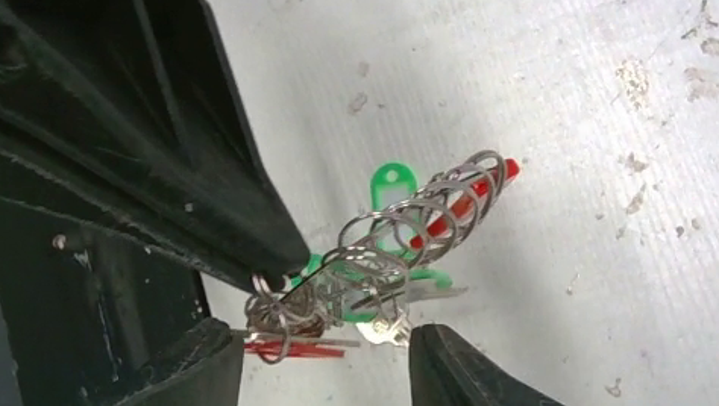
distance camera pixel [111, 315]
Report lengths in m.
Close to 0.359 m.
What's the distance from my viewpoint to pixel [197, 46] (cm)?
17.4 cm.
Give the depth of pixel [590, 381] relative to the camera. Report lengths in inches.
I'd estimate 11.0 in.
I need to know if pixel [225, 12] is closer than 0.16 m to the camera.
no
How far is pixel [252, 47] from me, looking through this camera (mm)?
347 mm from the camera.
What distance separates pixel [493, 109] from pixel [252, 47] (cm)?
I get 13.0 cm.
